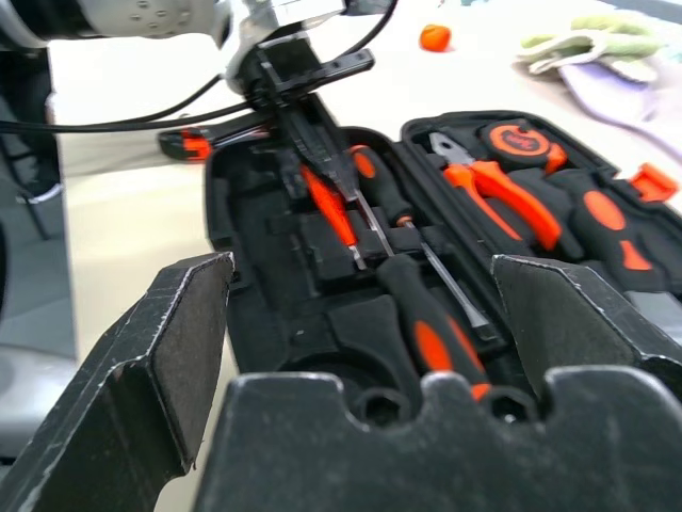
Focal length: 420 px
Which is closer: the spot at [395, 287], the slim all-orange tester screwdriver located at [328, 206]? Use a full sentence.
Measured from the camera, the closer of the spot at [395, 287] and the slim all-orange tester screwdriver located at [328, 206] is the spot at [395, 287].
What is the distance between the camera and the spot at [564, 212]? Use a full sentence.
Measured from the camera, the spot at [564, 212] is 27.0 cm away.
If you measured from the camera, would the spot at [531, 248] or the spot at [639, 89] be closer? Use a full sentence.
In the comparison between the spot at [531, 248] and the spot at [639, 89], the closer to the camera is the spot at [531, 248].
